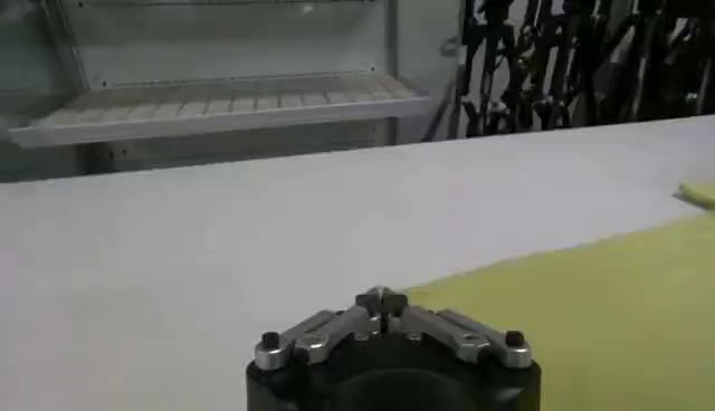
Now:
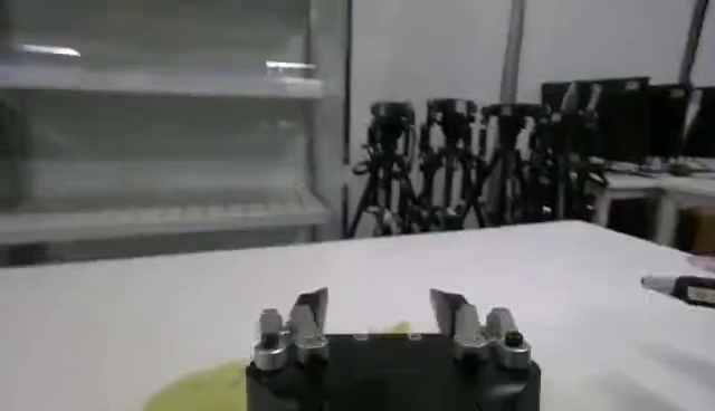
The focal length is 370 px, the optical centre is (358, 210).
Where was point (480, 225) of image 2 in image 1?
[591, 119]
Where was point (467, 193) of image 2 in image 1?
[578, 76]
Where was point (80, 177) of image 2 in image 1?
[132, 63]
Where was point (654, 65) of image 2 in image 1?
out of view
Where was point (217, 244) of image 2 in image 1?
[286, 140]
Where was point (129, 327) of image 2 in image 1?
[288, 268]
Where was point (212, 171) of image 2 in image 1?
[277, 53]
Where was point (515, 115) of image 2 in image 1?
out of view
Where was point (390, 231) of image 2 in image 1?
[492, 125]
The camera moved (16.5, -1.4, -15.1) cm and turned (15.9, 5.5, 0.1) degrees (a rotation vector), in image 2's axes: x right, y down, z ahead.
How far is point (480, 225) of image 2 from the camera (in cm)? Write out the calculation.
In image 1: (591, 119)
Lens distortion: small
Corrected for the turn = (591, 119) rotated by (-15.9, -5.5, -0.1) degrees = (538, 225)
Shift in x = 538 − 480 = 58 px
Pixels from centre = 538 − 358 = 180 px
Depth = (focal length × move right − pixels from centre × move ahead) / shift = (370 × 16.5 − 180 × (-15.1)) / 58 = (6105 − (-2718)) / 58 = 8823 / 58 = 152.1 cm
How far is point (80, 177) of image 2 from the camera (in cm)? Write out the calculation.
In image 1: (132, 63)
Lens distortion: small
Corrected for the turn = (132, 63) rotated by (-15.9, -5.5, -0.1) degrees = (98, 168)
Shift in x = 98 − 80 = 18 px
Pixels from centre = 98 − 358 = -260 px
Depth = (focal length × move right − pixels from centre × move ahead) / shift = (370 × 16.5 − (-260) × (-15.1)) / 18 = (6105 − 3926) / 18 = 2179 / 18 = 121.1 cm
